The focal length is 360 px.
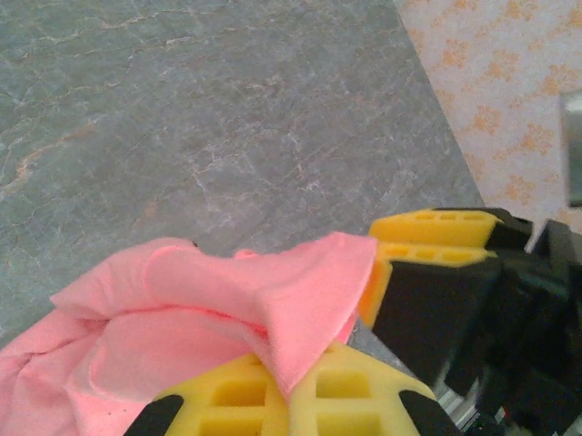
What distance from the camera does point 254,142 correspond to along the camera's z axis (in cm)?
44.5

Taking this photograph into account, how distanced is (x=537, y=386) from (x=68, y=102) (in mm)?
418

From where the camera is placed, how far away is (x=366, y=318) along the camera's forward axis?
157mm

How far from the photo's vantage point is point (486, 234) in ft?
0.556

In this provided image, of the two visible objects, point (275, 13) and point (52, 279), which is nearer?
point (52, 279)

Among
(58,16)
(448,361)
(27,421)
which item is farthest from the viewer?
(58,16)

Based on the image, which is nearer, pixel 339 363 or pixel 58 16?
pixel 339 363

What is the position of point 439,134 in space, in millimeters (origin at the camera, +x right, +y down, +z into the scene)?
(275, -151, 640)

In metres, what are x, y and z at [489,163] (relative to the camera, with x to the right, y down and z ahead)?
(0.390, -0.106, 0.681)

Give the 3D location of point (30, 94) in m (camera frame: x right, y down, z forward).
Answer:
(-0.244, -0.119, 0.338)

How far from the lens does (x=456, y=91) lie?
2.278ft

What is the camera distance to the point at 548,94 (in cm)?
57.8

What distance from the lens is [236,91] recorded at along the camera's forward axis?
0.453 m

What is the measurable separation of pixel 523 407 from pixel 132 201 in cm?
34.4

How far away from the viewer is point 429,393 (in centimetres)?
6.3

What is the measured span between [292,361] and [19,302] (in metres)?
0.318

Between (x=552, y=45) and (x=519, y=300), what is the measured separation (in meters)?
0.625

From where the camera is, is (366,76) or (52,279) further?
(366,76)

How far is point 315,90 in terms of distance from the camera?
51.9cm

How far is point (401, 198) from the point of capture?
21.57 inches

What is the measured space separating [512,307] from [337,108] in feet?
1.475

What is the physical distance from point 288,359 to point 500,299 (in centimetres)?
9.8

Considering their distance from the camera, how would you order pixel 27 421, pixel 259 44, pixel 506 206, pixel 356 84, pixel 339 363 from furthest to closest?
pixel 506 206 → pixel 356 84 → pixel 259 44 → pixel 27 421 → pixel 339 363
